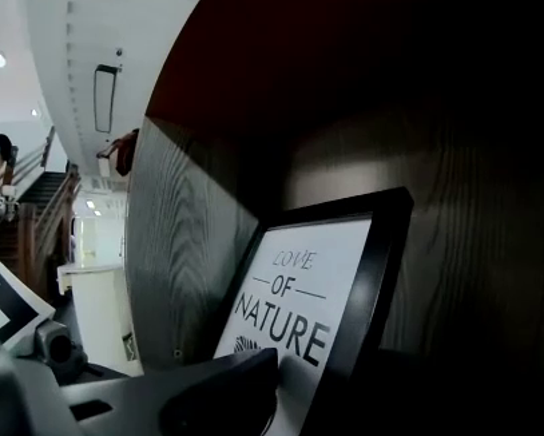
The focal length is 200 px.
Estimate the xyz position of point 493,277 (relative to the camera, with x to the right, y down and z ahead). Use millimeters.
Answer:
(120, 28, 66)

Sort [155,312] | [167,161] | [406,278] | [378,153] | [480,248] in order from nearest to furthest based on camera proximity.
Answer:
[480,248], [406,278], [378,153], [155,312], [167,161]

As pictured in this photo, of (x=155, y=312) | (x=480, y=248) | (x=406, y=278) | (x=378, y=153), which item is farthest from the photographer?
(x=155, y=312)

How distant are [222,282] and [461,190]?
0.218m

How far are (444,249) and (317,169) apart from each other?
12.7 centimetres

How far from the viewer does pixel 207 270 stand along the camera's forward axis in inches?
7.72

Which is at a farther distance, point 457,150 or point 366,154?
point 366,154

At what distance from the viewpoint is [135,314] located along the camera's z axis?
0.486ft

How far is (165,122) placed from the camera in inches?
7.15

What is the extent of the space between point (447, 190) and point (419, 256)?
0.046 meters

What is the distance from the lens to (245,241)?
0.738ft

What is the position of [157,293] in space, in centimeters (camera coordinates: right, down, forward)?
(-10.2, 6.1, 16.3)

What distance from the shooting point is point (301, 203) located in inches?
7.59

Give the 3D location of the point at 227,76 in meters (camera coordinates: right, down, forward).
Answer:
(-0.034, -0.098, 0.133)

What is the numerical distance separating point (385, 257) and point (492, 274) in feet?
0.221

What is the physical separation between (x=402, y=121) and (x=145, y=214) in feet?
0.709

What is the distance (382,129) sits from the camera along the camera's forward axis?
5.43 inches

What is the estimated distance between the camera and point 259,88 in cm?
14.5

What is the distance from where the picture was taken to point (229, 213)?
8.56 inches

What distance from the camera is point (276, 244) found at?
158 millimetres

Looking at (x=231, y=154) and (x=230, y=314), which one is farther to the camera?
(x=231, y=154)

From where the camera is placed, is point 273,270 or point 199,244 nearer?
point 273,270

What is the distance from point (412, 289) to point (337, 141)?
137mm
